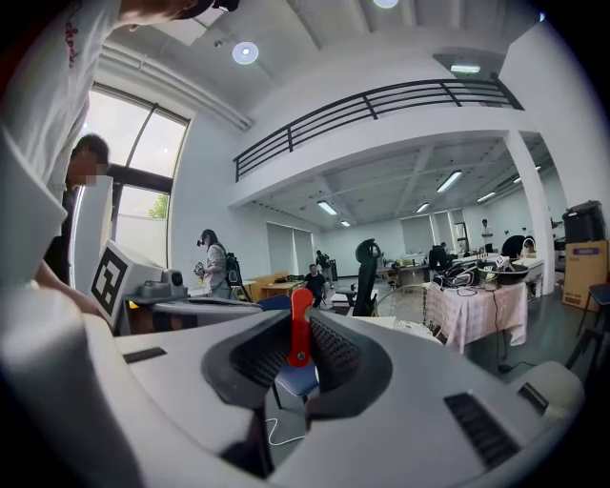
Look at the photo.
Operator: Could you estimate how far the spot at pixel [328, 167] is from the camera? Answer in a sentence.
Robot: The spot at pixel [328, 167] lies at roughly 6.7 feet from the camera.
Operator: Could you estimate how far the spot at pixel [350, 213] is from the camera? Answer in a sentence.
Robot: The spot at pixel [350, 213] lies at roughly 17.1 feet from the camera.
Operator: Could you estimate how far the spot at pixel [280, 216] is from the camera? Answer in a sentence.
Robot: The spot at pixel [280, 216] lies at roughly 15.8 feet from the camera.
